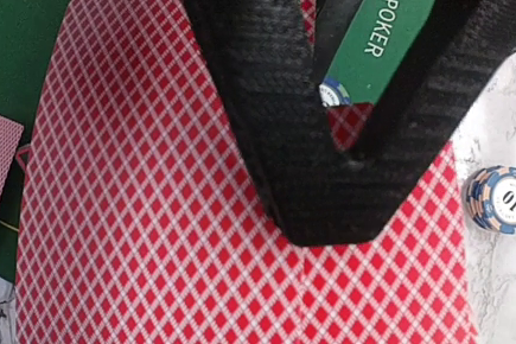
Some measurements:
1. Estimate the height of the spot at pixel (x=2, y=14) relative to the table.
It's 0mm up.
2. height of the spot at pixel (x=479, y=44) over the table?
It's 189mm up.
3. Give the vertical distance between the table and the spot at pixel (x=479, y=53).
Its height is 188mm.
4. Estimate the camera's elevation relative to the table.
It's 230mm up.
